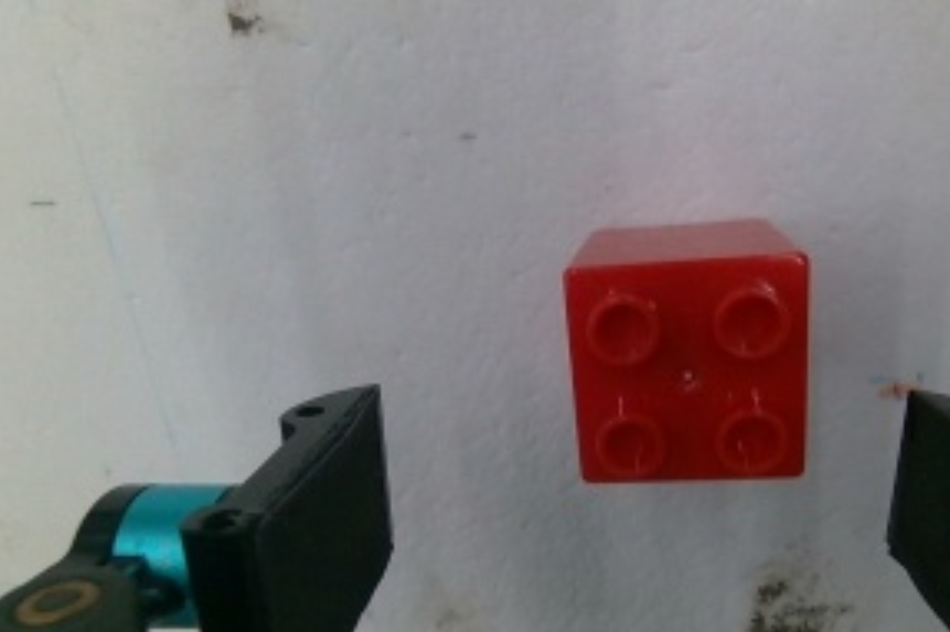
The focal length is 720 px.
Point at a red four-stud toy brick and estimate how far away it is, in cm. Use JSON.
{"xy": [686, 352], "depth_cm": 10.6}
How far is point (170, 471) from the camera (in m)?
0.159
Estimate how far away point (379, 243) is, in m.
0.138
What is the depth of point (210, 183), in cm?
13.8
